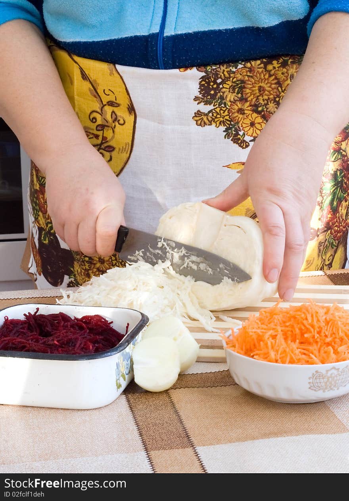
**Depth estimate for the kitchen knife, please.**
about 95.0 cm

